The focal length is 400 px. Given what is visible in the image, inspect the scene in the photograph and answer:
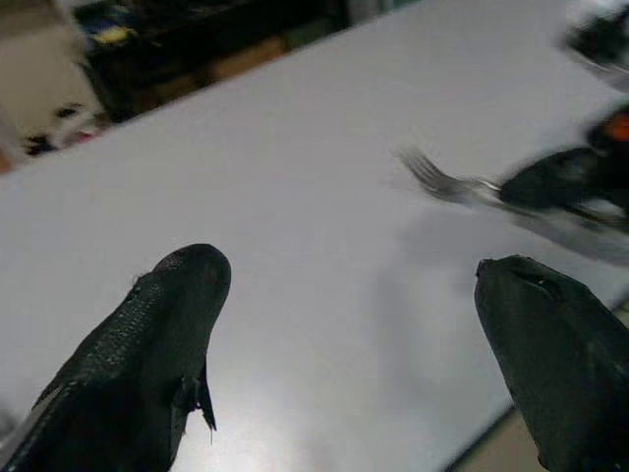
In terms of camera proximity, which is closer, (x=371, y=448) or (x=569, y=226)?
(x=371, y=448)

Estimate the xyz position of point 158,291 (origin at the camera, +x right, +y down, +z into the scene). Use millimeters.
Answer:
(-28, 10, 71)

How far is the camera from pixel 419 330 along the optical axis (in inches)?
8.25

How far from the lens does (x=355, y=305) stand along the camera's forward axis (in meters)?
0.233

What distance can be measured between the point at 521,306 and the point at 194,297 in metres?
0.065

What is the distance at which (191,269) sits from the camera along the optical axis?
0.080 metres

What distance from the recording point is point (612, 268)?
0.211m

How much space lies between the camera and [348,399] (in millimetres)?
191

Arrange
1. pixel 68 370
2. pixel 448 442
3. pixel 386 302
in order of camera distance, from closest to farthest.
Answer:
pixel 68 370 → pixel 448 442 → pixel 386 302

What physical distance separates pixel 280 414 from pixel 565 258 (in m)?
0.176

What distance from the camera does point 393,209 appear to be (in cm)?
29.0

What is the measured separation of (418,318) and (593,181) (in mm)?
115

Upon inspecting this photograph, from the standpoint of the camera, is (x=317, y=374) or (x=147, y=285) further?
(x=317, y=374)

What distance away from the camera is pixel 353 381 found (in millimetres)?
197

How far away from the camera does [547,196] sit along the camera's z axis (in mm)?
225

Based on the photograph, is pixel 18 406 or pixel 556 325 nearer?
pixel 556 325

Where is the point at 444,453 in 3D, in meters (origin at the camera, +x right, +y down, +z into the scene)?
(0.053, 0.090, 0.165)

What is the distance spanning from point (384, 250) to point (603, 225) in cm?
12.6

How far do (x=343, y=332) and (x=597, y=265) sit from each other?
0.142m

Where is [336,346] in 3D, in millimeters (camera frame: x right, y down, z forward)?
(10, 59, 215)

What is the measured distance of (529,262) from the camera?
88mm

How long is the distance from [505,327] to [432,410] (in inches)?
4.26

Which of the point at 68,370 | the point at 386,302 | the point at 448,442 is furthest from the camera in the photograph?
the point at 386,302
